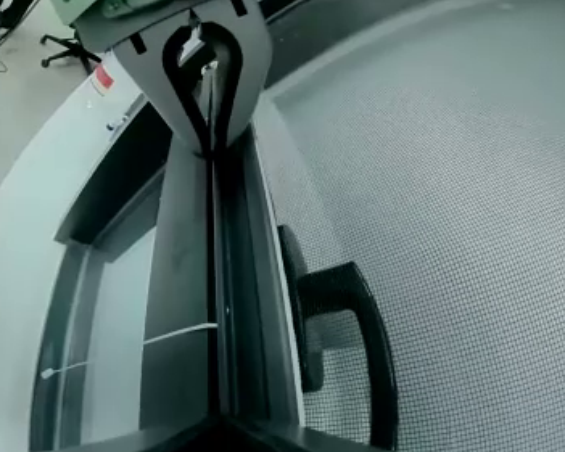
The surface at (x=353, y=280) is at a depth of 6 inches.
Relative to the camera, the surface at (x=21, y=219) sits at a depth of 20 inches.
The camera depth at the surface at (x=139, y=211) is 23 inches.
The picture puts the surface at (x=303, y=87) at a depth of 14 inches.
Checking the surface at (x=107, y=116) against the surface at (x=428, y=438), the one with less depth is the surface at (x=428, y=438).
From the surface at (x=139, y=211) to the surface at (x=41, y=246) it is 14 inches.
